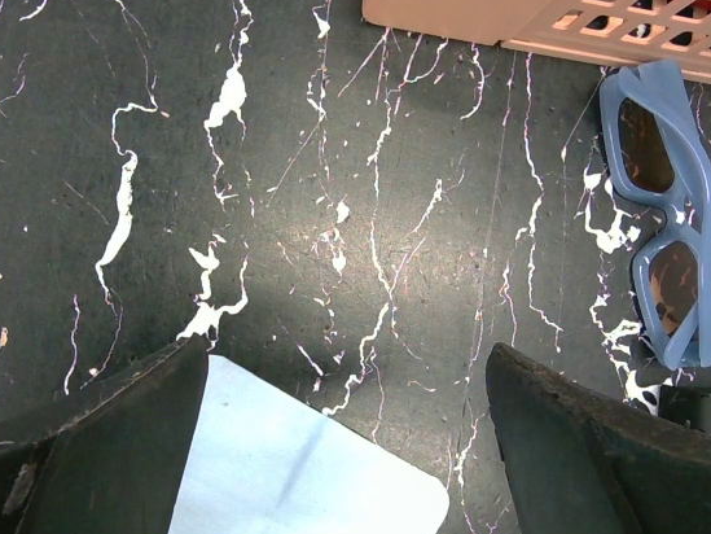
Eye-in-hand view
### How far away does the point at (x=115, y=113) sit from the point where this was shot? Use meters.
0.211 m from the camera.

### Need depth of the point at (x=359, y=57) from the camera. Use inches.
Somewhere near 9.1 in.

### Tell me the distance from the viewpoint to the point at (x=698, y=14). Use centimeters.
The depth is 21.4 cm.

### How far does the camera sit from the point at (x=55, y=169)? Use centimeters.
Roughly 20.6 cm.

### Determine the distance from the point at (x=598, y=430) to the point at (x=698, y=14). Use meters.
About 0.213 m.

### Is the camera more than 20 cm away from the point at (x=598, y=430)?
No

